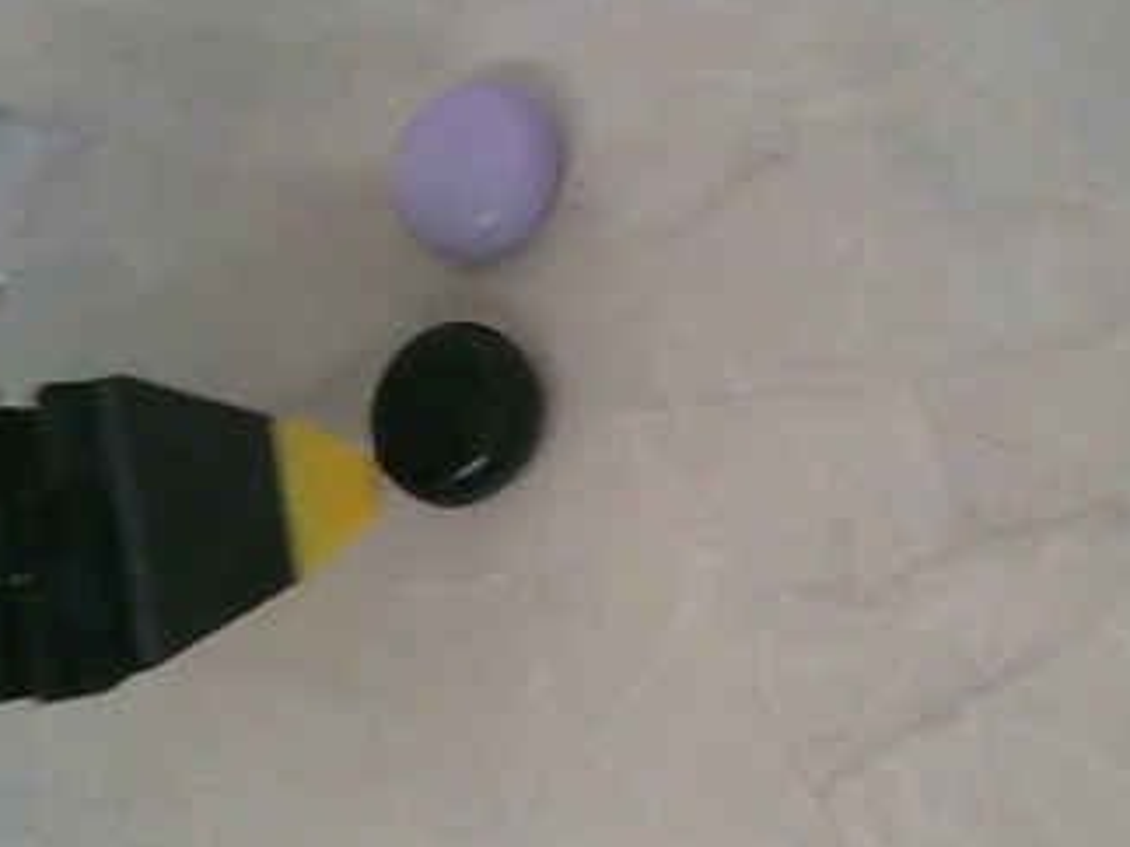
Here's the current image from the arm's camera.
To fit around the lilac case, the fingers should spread 49 mm.
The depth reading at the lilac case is 366 mm.
